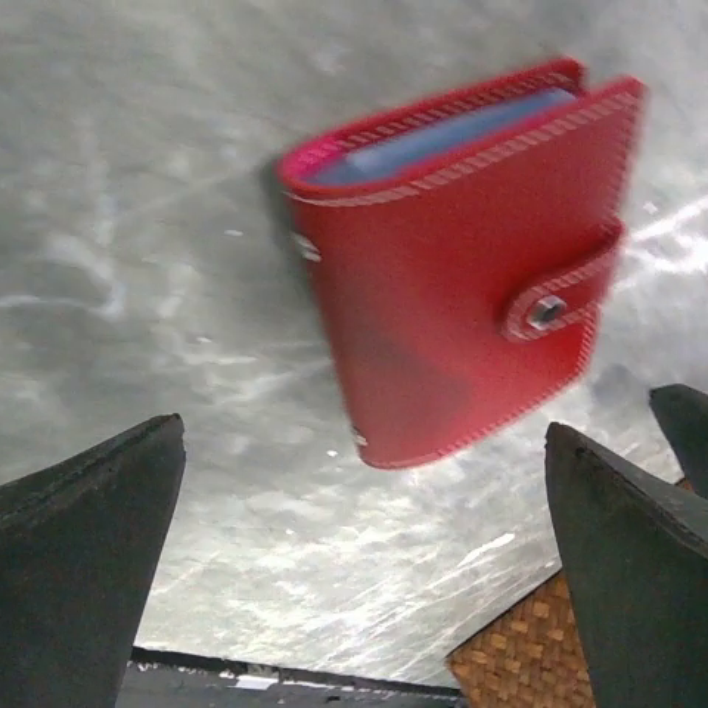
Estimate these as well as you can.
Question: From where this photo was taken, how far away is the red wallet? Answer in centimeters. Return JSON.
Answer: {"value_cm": 13.5}

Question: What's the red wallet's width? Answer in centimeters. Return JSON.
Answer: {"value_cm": 7.7}

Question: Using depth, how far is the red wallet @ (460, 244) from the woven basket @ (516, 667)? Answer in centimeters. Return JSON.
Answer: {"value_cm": 35.8}

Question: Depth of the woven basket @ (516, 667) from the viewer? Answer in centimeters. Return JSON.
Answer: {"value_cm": 40.7}

